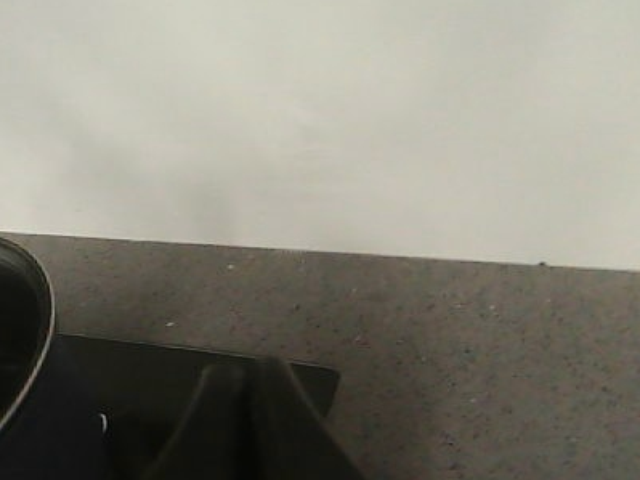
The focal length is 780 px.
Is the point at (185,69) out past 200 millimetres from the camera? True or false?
true
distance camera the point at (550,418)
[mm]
about 417 millimetres
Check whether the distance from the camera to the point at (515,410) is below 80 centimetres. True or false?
true
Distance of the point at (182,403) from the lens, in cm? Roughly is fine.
about 45 centimetres
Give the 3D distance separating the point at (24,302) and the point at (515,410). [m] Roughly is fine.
about 0.25 metres
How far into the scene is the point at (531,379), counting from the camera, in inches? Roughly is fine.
about 17 inches
